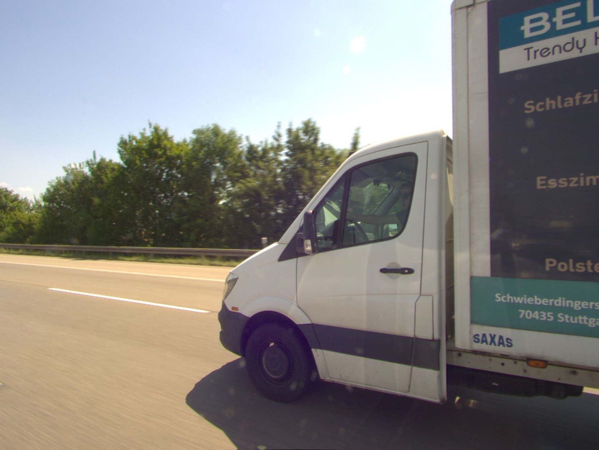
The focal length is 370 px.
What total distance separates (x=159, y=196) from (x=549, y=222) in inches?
1027

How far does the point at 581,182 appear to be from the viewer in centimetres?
207

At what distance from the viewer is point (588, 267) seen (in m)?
2.07

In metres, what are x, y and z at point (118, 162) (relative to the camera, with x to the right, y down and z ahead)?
(-14.68, -4.84, 29.68)

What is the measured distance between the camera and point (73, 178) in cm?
3183

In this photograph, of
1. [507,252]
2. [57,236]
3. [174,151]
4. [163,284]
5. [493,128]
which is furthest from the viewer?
[57,236]

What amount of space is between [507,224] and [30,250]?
34629mm

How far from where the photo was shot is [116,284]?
36.3ft

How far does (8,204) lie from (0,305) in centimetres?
4140

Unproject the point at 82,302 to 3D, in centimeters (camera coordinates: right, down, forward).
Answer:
(-484, 165, 812)

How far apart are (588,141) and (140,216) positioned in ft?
87.9

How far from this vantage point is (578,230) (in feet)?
6.84

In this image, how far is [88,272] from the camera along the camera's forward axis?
47.6 feet

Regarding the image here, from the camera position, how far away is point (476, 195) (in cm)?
249

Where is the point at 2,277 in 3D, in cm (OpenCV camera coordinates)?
(-1038, 176, 1273)

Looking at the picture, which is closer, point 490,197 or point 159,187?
point 490,197

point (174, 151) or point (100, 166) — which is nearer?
point (174, 151)

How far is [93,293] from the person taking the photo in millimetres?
9235

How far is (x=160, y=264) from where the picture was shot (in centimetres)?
1811

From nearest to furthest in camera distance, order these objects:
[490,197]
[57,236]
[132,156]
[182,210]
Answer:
[490,197]
[182,210]
[132,156]
[57,236]

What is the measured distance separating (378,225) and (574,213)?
1.24 m

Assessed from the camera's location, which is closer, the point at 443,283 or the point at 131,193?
the point at 443,283

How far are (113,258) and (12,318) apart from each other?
16939mm
